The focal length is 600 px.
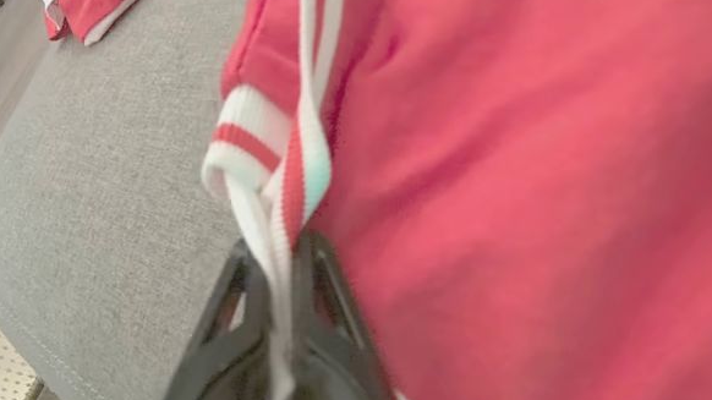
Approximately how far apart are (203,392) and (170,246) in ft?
0.526

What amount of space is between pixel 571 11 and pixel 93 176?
22.2cm

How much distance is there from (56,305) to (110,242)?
51 mm

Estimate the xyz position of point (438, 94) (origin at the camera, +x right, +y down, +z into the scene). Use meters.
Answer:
(0.016, -0.021, 0.122)

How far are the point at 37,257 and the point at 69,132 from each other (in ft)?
0.217

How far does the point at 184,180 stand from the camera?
0.742 ft

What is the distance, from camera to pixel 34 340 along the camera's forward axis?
283mm

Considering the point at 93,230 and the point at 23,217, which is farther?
the point at 23,217

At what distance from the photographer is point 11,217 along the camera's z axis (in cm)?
31.7

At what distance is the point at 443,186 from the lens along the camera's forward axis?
0.394 ft

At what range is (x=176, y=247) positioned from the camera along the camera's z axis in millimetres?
220

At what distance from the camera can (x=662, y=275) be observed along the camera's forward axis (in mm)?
105

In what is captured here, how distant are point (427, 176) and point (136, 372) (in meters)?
0.161

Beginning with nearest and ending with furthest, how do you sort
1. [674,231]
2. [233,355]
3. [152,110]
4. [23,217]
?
[233,355] → [674,231] → [152,110] → [23,217]

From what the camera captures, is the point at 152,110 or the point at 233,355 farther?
the point at 152,110

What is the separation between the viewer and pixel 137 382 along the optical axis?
22.6 cm

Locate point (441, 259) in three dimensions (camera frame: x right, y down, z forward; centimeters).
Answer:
(1.5, 1.1, 11.7)

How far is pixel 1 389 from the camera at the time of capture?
715mm

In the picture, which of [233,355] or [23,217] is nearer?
[233,355]

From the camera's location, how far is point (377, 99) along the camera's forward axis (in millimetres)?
122

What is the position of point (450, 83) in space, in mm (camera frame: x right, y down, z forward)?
(19, -23, 123)

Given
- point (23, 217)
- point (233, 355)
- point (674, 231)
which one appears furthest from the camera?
point (23, 217)

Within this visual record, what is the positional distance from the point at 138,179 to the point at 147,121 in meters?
0.027
